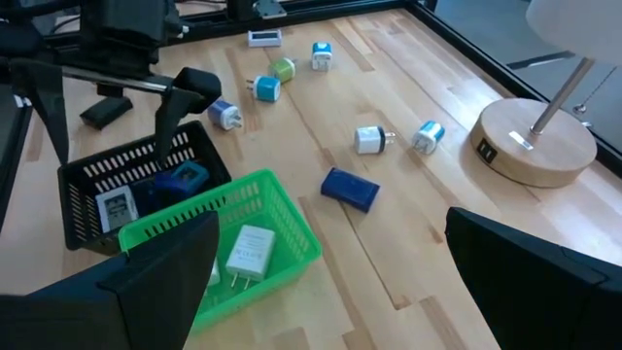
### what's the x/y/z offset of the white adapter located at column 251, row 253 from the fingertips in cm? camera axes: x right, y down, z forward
-6.6, 5.8, 19.5

